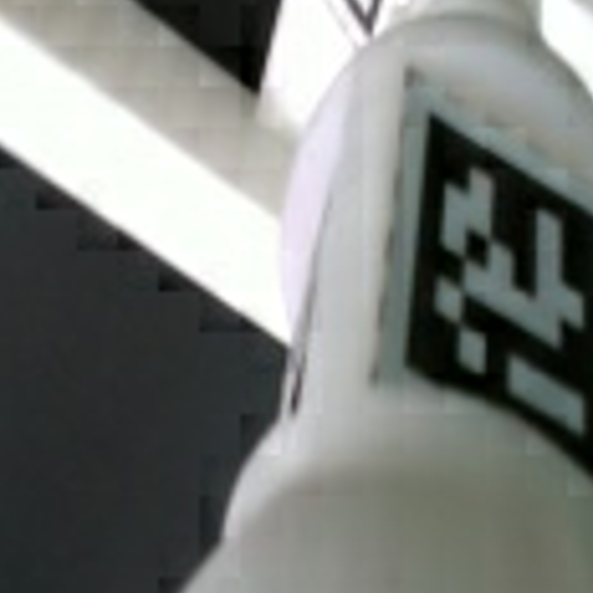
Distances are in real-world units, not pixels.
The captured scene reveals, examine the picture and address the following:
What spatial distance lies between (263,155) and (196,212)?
2.1 cm

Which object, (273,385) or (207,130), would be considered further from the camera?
(273,385)

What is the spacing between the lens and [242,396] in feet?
0.886

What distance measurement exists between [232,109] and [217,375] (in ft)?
0.207

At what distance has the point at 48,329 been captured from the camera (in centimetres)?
26.9

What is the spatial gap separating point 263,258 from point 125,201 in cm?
3.6

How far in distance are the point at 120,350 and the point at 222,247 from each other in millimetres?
69

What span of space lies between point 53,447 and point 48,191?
0.060 metres

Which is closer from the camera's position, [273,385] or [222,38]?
[222,38]

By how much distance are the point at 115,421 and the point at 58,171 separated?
80 millimetres

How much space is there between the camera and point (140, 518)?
0.965ft

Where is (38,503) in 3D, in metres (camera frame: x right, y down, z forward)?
(-0.094, 0.042, 0.296)

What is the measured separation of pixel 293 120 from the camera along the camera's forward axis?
224 millimetres

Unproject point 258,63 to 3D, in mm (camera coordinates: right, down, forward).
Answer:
(-11, -36, 228)

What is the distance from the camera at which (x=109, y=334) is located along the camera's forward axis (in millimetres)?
267

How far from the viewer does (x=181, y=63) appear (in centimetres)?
22.2

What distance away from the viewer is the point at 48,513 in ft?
0.975

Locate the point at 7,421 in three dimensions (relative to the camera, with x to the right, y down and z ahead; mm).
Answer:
(-100, 25, 284)

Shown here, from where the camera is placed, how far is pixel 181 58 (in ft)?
0.734

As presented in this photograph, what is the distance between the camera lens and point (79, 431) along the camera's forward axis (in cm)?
28.3
